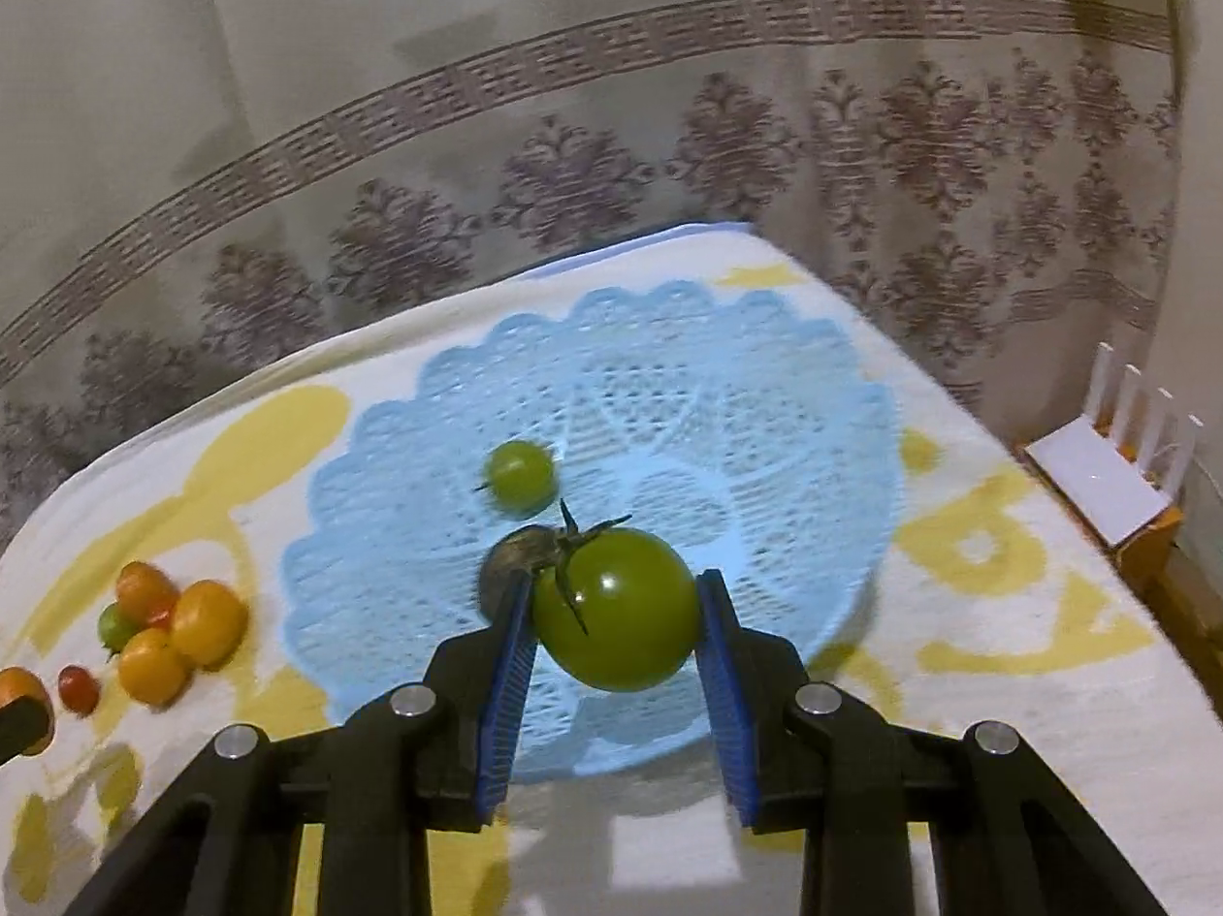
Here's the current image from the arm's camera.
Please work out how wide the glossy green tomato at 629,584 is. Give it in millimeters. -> roughly 31 mm
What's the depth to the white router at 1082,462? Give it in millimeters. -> roughly 689 mm
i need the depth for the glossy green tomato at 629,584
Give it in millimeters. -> roughly 105 mm
